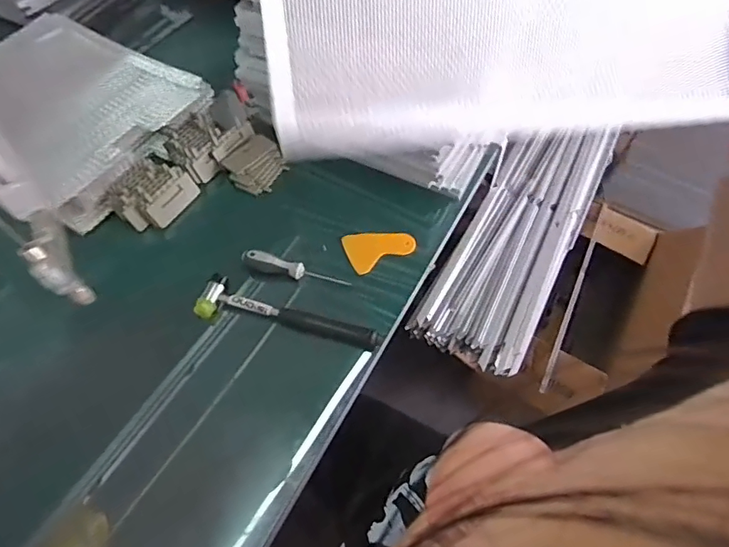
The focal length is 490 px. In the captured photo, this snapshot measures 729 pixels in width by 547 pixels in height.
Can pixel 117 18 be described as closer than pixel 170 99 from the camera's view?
No

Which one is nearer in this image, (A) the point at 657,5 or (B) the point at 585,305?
(A) the point at 657,5

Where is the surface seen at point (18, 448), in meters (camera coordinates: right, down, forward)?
(-0.557, 0.285, 0.861)

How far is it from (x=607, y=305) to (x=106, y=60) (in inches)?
43.99

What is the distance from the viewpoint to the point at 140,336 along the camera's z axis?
1.032 m

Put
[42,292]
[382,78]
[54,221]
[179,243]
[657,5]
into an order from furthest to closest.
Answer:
1. [179,243]
2. [42,292]
3. [382,78]
4. [657,5]
5. [54,221]

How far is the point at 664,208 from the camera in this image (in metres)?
1.422

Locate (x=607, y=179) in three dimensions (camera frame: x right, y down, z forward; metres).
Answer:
(0.801, -0.310, 1.548)

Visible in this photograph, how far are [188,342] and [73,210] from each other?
410mm

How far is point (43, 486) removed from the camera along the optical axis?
0.897 meters

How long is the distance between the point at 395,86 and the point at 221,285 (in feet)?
1.202

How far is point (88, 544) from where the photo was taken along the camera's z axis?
0.982 meters

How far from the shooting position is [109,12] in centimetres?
105.7

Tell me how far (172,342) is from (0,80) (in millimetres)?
534

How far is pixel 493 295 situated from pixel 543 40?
42.0 centimetres

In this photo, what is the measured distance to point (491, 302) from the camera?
2.702 ft

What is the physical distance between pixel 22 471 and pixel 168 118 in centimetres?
62.2

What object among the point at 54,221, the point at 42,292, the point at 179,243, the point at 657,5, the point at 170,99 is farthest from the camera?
the point at 179,243

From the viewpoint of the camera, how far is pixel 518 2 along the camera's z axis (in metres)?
0.540

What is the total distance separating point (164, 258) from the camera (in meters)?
1.051

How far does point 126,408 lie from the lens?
102.2 cm

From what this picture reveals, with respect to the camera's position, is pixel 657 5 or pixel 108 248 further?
pixel 108 248

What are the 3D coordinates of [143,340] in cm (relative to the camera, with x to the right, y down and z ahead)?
(-43.8, 13.4, 103.7)
